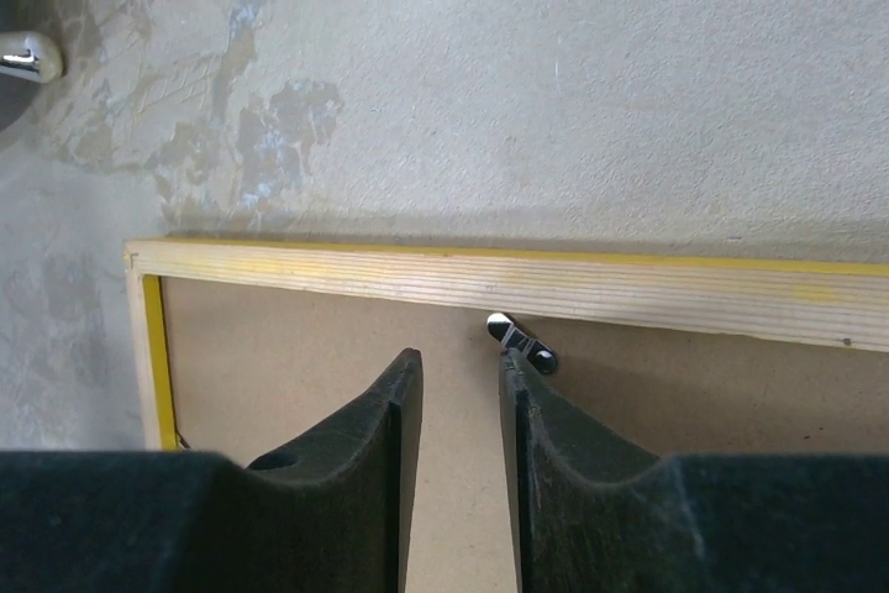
What is the fingertip distance to the hardboard backing at 280,352?
Answer: Measured at the fingertips, my distance to the hardboard backing at 280,352 is 9.5 cm.
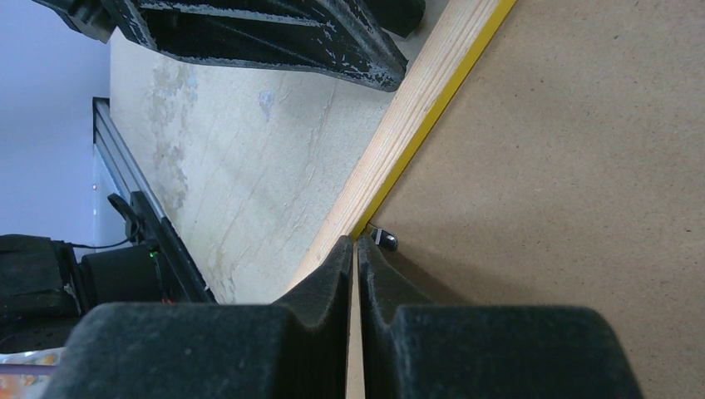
What is the fingertip distance to the hardboard backing at 542,211?
Answer: Measured at the fingertips, my distance to the hardboard backing at 542,211 is 7.2 cm.
